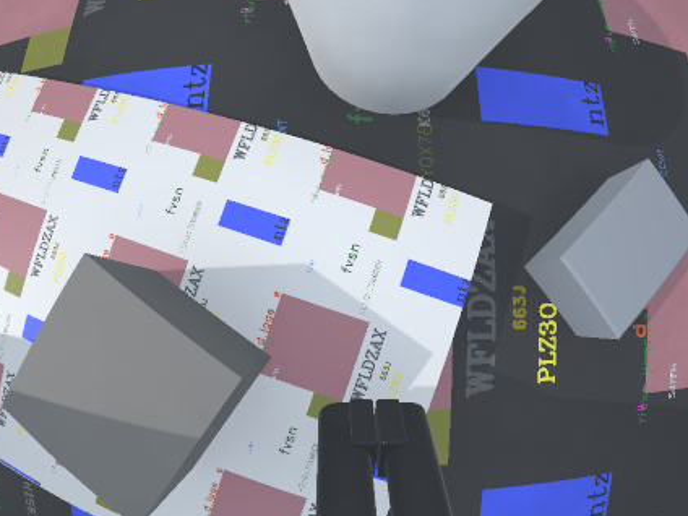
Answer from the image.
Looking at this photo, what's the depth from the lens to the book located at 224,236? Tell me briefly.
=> Looks like 13.3 cm.
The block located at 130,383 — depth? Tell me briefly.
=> Looks like 8.5 cm.
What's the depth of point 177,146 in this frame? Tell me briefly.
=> Approximately 13.6 cm.
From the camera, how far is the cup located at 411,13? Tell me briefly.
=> Close to 8.6 cm.
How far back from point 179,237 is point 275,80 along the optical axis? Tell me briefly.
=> Around 3.0 cm, I think.
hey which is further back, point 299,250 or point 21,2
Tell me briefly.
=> That would be point 21,2.
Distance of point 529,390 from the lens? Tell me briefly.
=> 15.1 cm, roughly.
